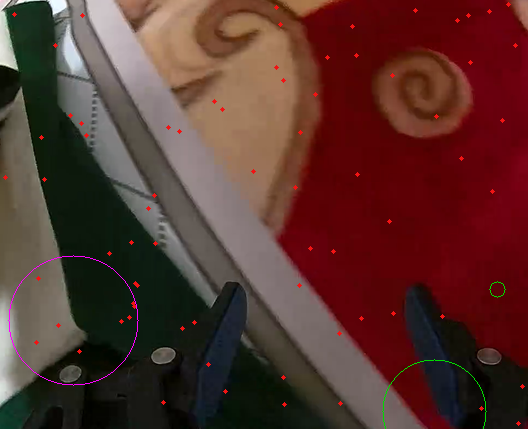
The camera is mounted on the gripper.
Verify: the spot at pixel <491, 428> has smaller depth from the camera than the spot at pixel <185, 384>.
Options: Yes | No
Yes
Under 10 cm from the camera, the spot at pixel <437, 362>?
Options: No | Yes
Yes
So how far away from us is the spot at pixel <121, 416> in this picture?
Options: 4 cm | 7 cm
7 cm
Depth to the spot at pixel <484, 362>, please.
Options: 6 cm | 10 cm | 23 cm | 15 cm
6 cm
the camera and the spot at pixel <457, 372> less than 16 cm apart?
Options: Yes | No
Yes
